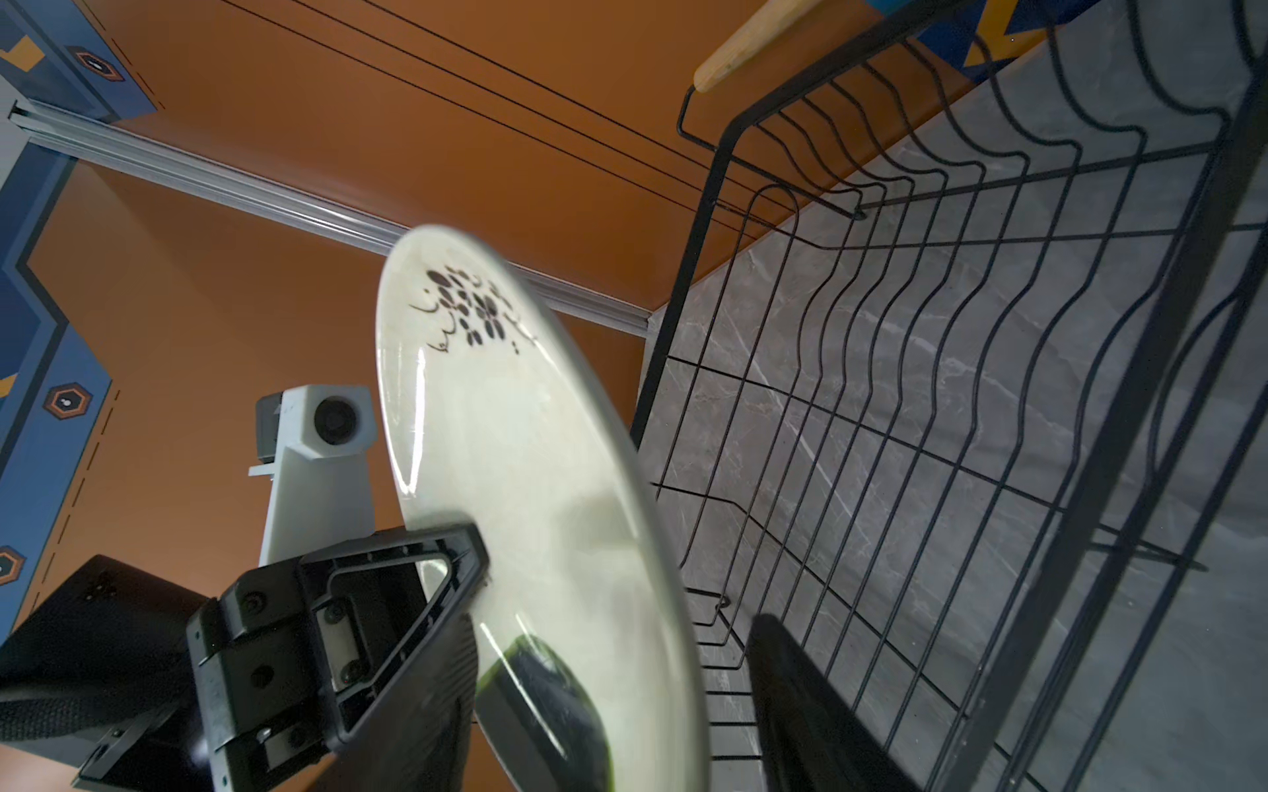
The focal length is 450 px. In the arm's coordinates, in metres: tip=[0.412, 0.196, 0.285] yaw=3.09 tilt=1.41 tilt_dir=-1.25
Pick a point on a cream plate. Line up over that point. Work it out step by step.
Cream plate: pixel (508, 443)
Going straight down, the gripper lands at: (1217, 701)
Offset right in the image ~ 0.002 m
Offset up in the image ~ 0.037 m
Image right, in the arm's axes = (cos(yaw), sin(yaw)) = (cos(3.09), sin(3.09)) = (-0.999, 0.052)
Image up, in the arm's axes = (-sin(yaw), cos(yaw)) = (-0.052, -0.999)
Move = offset right * image right + offset up * image up = 0.002 * (-0.999, 0.052) + 0.037 * (-0.052, -0.999) = (-0.004, -0.037) m
Target = tip + move = (0.412, 0.196) + (-0.004, -0.037) = (0.408, 0.159) m
Distance to move = sqrt((-0.004)**2 + (-0.037)**2) = 0.037 m
Lined up already (within 0.02 m)? 0.037 >= 0.02, so no
